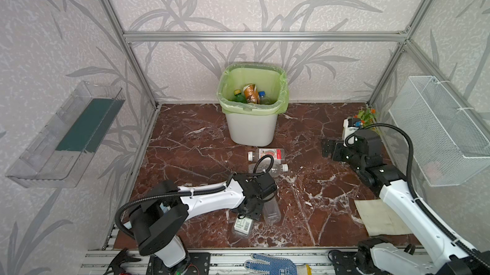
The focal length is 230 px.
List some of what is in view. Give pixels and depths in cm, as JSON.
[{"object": "white plastic trash bin", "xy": [246, 130], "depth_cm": 98.2}]
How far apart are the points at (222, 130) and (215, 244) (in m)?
0.513
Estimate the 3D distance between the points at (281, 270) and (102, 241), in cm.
66.2
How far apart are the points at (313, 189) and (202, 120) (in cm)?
62.8
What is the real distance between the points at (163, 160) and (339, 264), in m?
0.790
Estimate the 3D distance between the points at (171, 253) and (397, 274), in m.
0.567
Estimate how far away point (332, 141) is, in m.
0.740
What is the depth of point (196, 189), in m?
0.504
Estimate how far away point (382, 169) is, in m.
0.581
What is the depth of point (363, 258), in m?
0.665
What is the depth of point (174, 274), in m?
0.656
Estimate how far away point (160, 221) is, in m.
0.440
